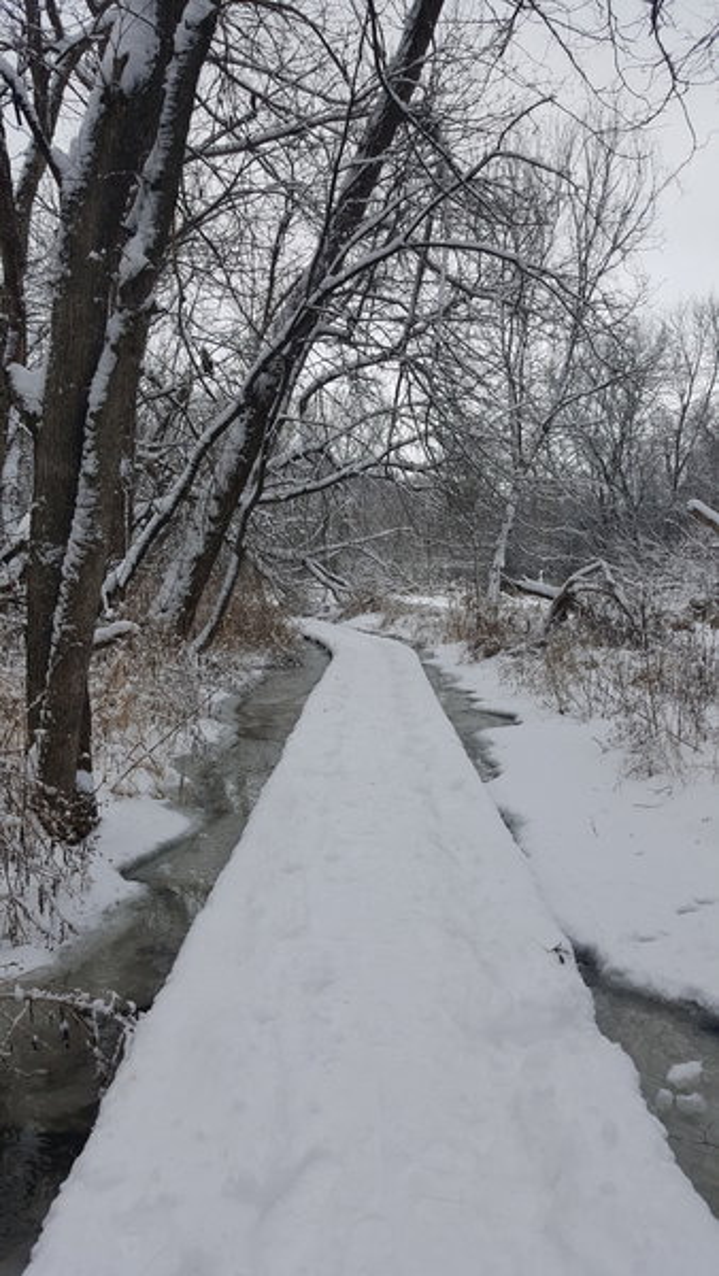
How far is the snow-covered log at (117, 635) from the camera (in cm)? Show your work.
Opposite edges: (92, 644), (139, 625)
Actual size ≈ 28.6 cm
Size in the image = sqrt((139 - 92)^2 + (644 - 625)^2) = 51 px
Focal length ≈ 790 px
Distance = focal length * actual size / size in the image = 790 * 28.6 / 51 = 443.0 cm
